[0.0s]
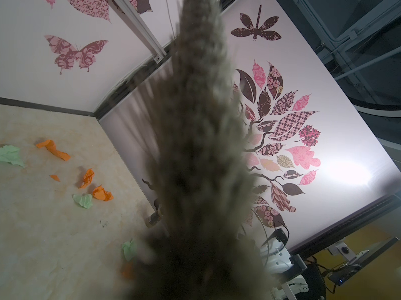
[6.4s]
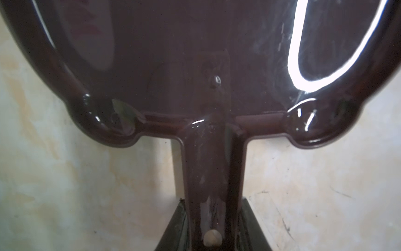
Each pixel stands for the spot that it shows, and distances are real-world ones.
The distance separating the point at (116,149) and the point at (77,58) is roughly 5 cm.
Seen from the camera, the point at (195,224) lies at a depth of 8 cm.
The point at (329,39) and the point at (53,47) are 13 cm apart.
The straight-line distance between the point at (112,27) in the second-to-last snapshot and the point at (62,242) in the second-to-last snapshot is 59 cm.
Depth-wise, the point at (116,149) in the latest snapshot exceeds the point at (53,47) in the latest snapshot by 2 cm.
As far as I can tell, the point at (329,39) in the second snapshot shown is 6 cm from the camera.
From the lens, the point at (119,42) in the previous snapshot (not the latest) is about 58 cm away.
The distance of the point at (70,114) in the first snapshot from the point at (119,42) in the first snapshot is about 32 cm.
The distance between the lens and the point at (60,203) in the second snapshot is 12 cm.
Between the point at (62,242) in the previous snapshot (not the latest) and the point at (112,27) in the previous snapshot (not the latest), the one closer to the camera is the point at (62,242) in the previous snapshot (not the latest).
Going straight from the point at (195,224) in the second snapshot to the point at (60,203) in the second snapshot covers 10 cm.
